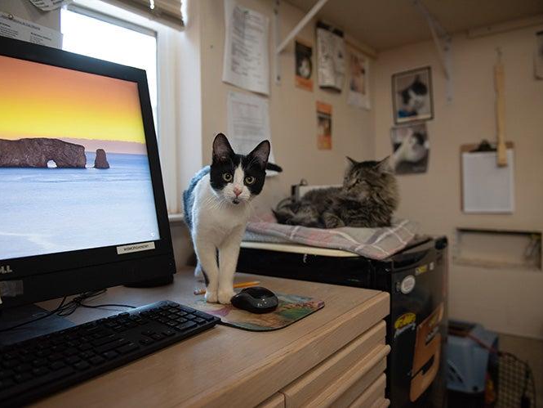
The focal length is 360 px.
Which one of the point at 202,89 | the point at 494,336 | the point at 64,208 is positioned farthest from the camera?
the point at 494,336

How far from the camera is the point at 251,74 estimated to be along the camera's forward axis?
143 cm

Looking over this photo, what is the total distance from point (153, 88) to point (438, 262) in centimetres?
117

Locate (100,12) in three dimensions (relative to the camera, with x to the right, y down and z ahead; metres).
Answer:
(-0.54, -0.60, 1.14)

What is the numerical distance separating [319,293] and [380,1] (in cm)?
142

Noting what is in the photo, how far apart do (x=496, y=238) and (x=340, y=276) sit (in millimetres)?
1407

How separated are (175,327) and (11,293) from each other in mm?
238

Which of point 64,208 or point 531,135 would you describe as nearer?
point 64,208

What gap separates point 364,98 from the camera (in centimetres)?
218

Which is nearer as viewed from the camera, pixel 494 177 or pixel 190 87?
pixel 190 87

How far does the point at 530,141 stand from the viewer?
182 centimetres

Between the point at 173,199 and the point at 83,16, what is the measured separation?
25.0 inches

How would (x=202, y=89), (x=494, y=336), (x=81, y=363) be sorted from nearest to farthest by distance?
(x=81, y=363), (x=202, y=89), (x=494, y=336)

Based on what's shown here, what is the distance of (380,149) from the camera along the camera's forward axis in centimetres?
230

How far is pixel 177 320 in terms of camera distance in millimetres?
623

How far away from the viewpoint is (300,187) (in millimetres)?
1522

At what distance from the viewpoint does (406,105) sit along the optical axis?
86.3 inches

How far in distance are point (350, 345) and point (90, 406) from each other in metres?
0.48

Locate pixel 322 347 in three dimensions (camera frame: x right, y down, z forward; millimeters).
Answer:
(88, 249, 619)

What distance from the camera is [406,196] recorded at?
2.20m

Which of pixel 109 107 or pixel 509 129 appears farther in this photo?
pixel 509 129

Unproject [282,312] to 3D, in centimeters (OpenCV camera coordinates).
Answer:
(2, 22, 72)

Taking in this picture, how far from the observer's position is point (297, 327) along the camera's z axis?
646 millimetres
